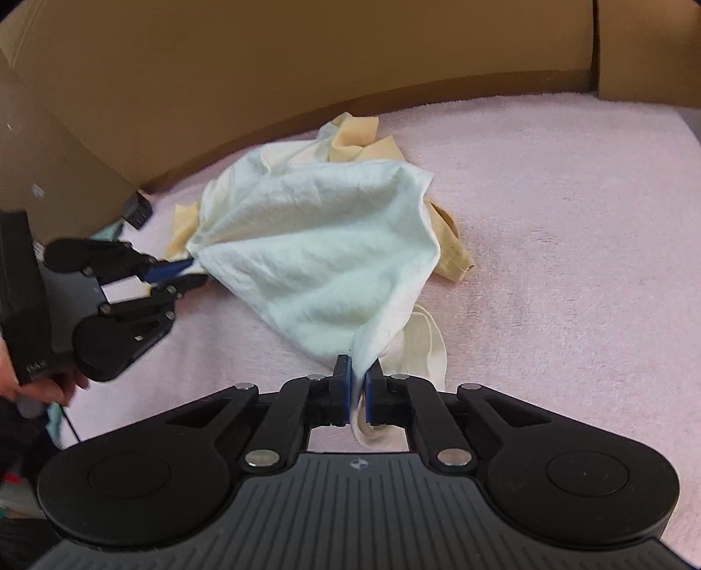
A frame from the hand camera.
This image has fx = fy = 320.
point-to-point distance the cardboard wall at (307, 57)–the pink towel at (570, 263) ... 28.4 centimetres
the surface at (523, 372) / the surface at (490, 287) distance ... 5.4 centimetres
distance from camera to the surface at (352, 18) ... 21.2 centimetres
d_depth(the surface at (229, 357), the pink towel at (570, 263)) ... 6.6 centimetres
